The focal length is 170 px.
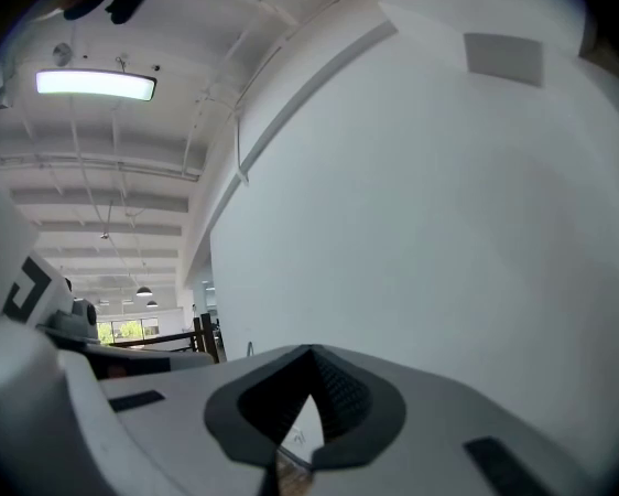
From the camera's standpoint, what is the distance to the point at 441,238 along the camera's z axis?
0.344 metres

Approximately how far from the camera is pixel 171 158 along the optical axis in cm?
189.0

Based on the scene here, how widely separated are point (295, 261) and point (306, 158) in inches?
18.26

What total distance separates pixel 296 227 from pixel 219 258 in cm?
110.7

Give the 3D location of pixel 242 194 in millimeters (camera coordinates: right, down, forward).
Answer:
(-490, -397, 1160)

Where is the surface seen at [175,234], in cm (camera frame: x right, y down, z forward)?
(-376.7, -43.4, 397.6)

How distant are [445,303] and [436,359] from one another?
5.96 inches

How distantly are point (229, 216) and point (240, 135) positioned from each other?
0.702 metres

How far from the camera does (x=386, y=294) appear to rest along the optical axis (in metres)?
0.431

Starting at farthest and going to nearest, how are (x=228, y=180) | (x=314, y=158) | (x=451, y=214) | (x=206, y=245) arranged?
(x=206, y=245), (x=228, y=180), (x=314, y=158), (x=451, y=214)

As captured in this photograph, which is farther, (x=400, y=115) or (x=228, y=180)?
(x=228, y=180)

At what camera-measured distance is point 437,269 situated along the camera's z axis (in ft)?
1.128

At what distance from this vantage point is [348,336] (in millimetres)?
499

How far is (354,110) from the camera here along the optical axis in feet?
1.770

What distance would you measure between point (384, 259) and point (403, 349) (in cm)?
26.1

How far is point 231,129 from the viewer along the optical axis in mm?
1452

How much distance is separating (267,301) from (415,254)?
2.400ft

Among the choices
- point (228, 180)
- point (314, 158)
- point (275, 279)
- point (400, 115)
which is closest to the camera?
point (400, 115)

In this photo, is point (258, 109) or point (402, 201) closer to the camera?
point (402, 201)

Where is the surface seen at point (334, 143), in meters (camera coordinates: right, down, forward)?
(0.096, -0.412, 0.600)

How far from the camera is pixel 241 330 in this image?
107.1cm

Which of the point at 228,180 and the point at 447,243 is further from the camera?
the point at 228,180

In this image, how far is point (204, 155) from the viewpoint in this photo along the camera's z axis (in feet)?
7.159
